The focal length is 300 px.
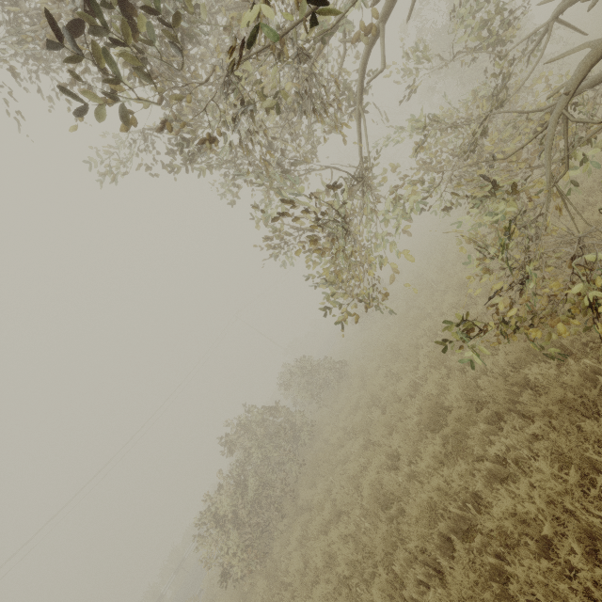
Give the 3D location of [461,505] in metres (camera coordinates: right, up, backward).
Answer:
(2.34, -2.98, -4.39)

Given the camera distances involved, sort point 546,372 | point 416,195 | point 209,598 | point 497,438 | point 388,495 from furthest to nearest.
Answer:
point 209,598
point 388,495
point 497,438
point 546,372
point 416,195

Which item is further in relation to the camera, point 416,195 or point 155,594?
point 155,594

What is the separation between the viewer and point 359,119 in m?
4.18

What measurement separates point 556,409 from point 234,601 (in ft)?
37.3

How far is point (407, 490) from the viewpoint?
5594 mm

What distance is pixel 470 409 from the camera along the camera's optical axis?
5.75 metres

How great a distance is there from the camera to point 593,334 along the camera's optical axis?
400 centimetres

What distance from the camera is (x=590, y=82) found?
3.66 m

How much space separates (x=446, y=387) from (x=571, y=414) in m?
2.74

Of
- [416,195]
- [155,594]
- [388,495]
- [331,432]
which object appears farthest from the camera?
[155,594]

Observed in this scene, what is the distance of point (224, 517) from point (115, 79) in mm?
12111

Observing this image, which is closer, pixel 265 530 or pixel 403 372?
pixel 403 372

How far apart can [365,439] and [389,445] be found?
1.64 meters

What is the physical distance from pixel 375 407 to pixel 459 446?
4.09 metres

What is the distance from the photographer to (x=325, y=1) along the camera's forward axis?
1357 mm

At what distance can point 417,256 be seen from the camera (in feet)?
55.2

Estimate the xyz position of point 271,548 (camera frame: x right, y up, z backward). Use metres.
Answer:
(-0.98, -8.16, -9.91)

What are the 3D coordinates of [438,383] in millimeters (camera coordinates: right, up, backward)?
(2994, -1788, -6539)

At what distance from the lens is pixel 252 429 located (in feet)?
42.1

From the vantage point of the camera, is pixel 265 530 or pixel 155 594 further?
pixel 155 594
